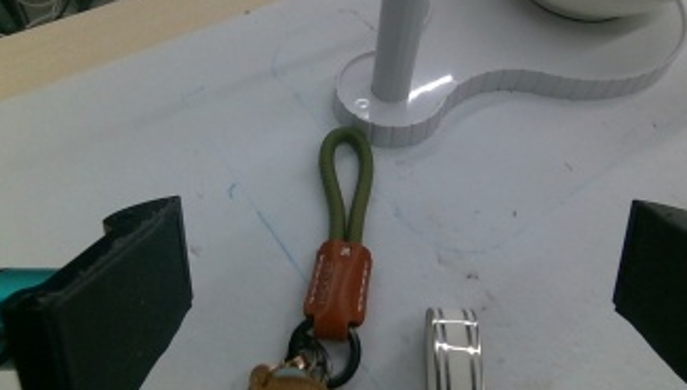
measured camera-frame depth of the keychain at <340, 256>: 7 in
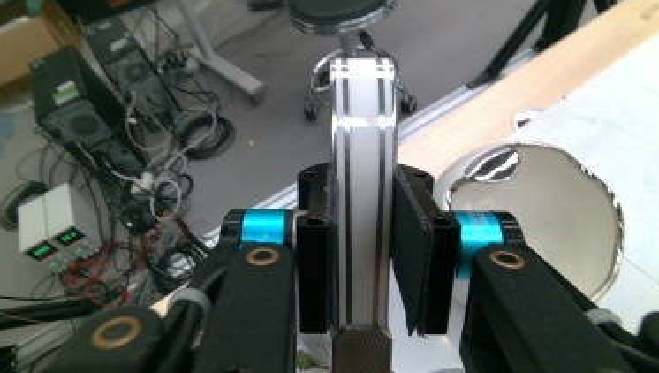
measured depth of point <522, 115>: 18 in
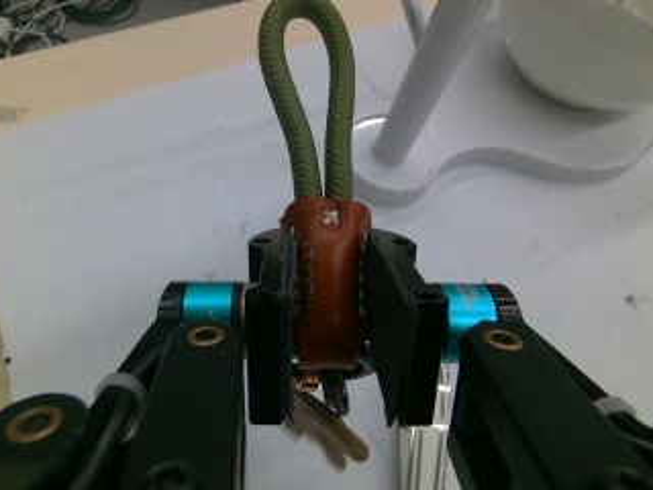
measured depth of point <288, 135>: 4 in
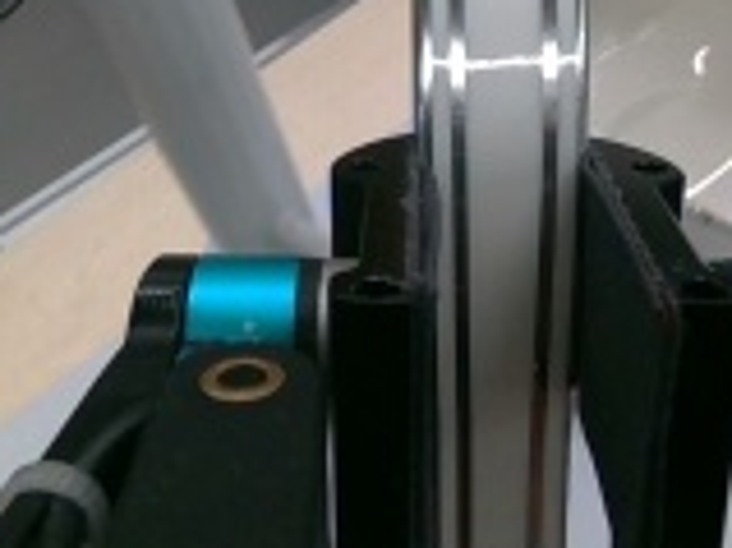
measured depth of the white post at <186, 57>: 5 in
